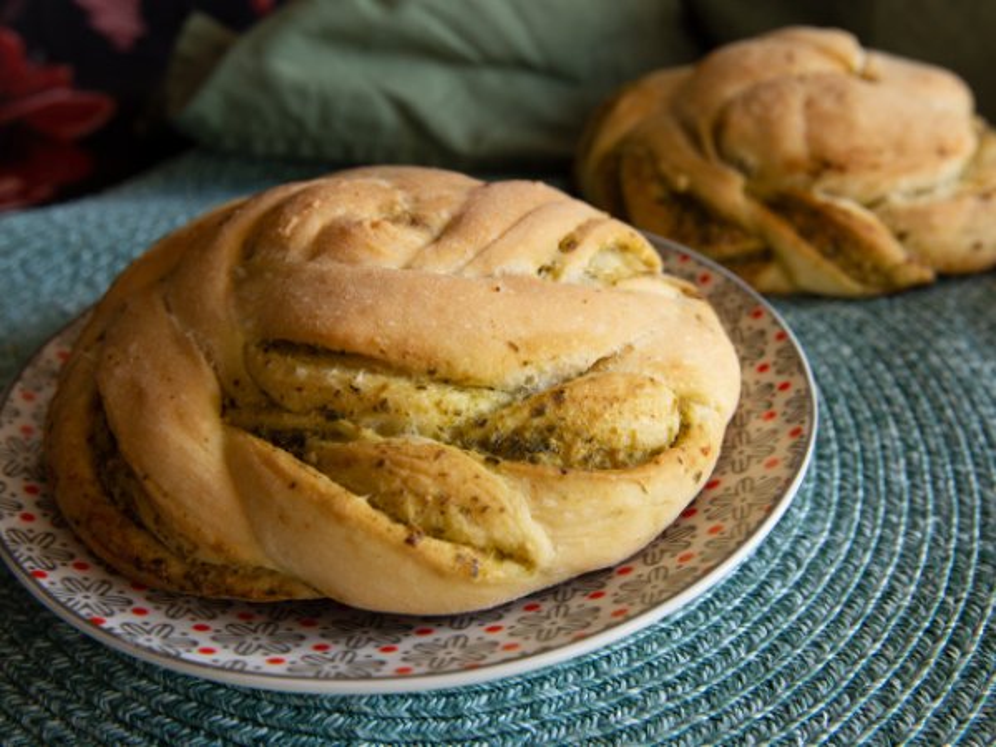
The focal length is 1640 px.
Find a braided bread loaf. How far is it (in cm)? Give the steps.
Position in the image: (390, 397)
Edges: (52, 427), (734, 367)
Size in the image = √((734 − 52)² + (427 − 367)²) = 685 px
Actual size ≈ 16.5 cm
Depth = focal length × actual size ÷ size in the image = 1640 × 16.5 ÷ 685 = 39.5 cm
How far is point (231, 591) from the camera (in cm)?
39.2
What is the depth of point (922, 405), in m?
0.500
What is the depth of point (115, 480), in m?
0.408
